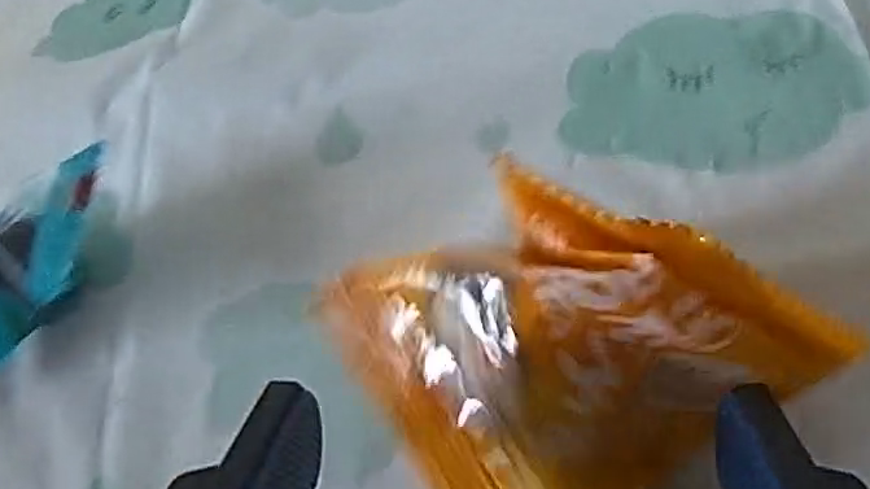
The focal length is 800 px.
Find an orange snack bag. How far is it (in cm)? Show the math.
Location: (546, 376)
Endpoints: (418, 463), (701, 233)
Apparent size = √((701 - 418)² + (463 - 233)²) = 365 px
Real size ≈ 5.8 cm
Distance from the camera = focal length × real size / apparent size = 800 × 5.8 / 365 = 12.7 cm
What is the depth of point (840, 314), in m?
0.138
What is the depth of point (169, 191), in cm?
18.8
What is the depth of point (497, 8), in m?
0.198
